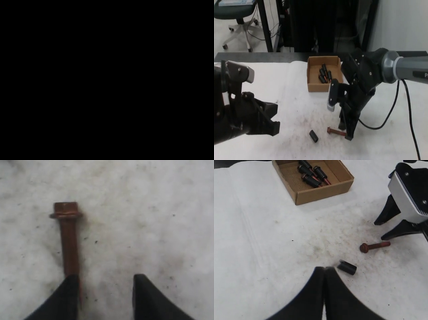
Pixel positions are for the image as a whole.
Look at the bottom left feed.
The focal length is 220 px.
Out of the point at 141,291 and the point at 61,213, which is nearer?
the point at 141,291

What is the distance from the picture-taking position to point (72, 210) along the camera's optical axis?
12.9 cm

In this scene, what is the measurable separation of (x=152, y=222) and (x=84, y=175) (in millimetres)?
55

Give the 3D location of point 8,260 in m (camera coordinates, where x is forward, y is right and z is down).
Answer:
(0.145, -0.063, 0.013)

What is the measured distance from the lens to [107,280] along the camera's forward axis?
151 millimetres

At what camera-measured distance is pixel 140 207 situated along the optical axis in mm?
148

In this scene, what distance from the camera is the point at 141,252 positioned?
0.151 meters

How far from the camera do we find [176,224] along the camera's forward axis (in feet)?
0.496

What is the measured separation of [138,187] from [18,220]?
0.080m

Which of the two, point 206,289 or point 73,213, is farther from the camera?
point 206,289

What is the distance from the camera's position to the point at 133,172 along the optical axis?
14.5 cm

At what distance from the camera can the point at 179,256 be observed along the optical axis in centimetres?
15.4

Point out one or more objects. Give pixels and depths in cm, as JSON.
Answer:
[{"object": "bolt", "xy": [68, 239], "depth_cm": 13.5}]

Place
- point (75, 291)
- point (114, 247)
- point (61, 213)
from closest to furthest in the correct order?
point (75, 291) → point (61, 213) → point (114, 247)

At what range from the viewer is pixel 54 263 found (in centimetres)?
14.7

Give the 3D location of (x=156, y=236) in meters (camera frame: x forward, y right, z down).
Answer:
(0.151, 0.033, -0.002)

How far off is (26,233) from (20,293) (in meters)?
0.040

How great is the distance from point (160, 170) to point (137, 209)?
0.030 metres
